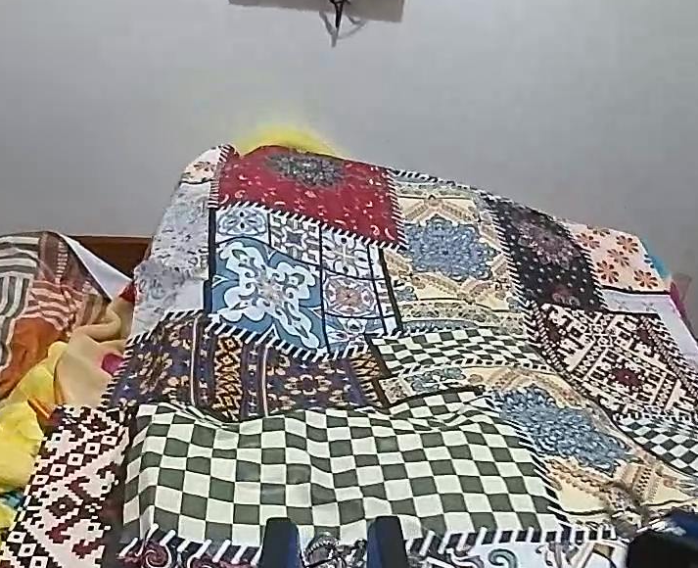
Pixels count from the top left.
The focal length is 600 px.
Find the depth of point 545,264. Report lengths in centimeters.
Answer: 79.8cm
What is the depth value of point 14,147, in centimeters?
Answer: 143.2cm
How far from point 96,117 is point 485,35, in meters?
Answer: 1.004m
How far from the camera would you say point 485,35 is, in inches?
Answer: 55.8in
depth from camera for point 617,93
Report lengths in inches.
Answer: 58.6in
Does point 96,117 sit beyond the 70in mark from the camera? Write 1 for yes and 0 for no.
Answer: 0
